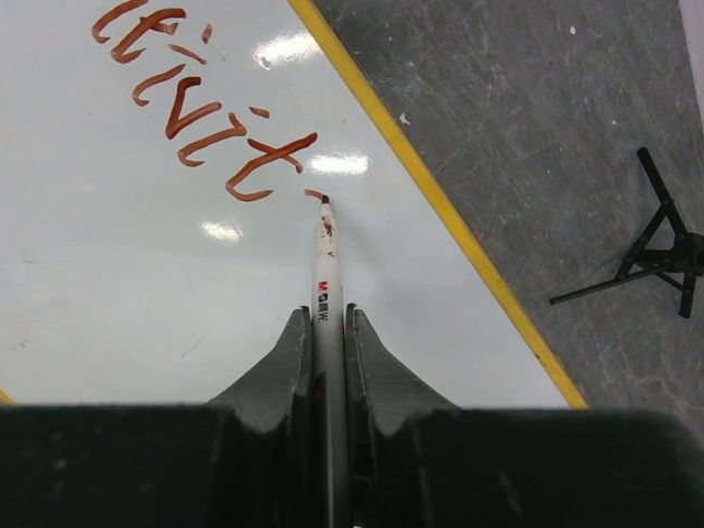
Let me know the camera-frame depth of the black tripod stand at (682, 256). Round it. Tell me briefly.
43 cm or so.

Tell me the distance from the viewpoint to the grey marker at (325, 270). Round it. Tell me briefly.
It's roughly 15 cm from the lens.

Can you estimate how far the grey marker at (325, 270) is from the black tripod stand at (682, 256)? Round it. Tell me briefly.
Close to 41 cm.

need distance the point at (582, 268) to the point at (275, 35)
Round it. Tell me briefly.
About 41 cm, straight-line.

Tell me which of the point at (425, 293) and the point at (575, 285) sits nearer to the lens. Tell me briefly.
The point at (425, 293), it seems.

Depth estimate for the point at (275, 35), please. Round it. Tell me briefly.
It's 16 cm away.

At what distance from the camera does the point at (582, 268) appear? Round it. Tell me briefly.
Its depth is about 47 cm.

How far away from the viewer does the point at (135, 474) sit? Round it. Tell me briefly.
Roughly 3 cm.

